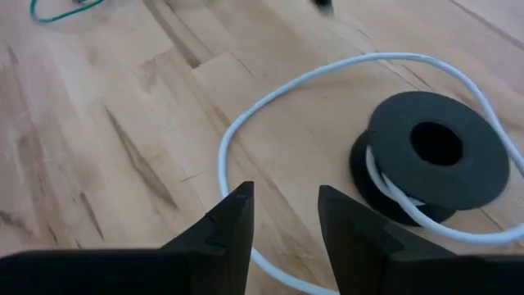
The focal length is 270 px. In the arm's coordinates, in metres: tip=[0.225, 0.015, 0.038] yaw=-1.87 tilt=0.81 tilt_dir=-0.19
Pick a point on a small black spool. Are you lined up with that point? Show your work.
Small black spool: pixel (440, 154)
Where the gripper would land if lowered straight down: (291, 218)
Gap right in the picture: about 0.081 m
Gap up in the picture: about 0.027 m
Picture right, in the arm's axes = (cos(yaw), sin(yaw)) = (cos(-1.87), sin(-1.87)) = (-0.295, -0.956)
Picture up, in the arm's axes = (-sin(yaw), cos(yaw)) = (0.956, -0.295)
Move = gap right * picture right + gap up * picture up = 0.081 * (-0.295, -0.956) + 0.027 * (0.956, -0.295) = (0.002, -0.085) m
Goal = tip + move = (0.225, 0.015) + (0.002, -0.085) = (0.227, -0.070) m
Distance to move = sqrt(0.002^2 + (-0.085)^2) = 0.085 m
Lined up (within 0.02 m)? 0.085 >= 0.02, so no
